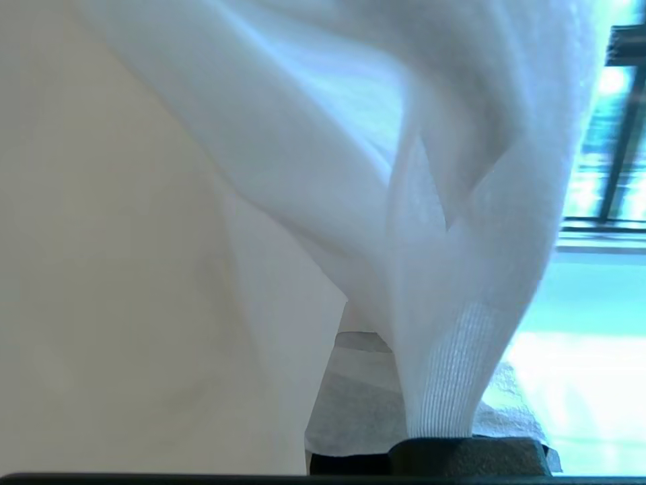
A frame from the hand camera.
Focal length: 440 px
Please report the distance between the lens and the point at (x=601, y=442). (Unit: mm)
1368 millimeters, roughly.
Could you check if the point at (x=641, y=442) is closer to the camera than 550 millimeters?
Nope
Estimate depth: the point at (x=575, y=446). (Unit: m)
Approximately 1.370 meters.
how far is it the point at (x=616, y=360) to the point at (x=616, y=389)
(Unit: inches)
Estimated: 5.5 inches.
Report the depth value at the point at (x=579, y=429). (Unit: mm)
Estimated at 1413 millimeters.
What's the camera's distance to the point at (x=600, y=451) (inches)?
The point at (x=600, y=451) sits about 52.9 inches away.
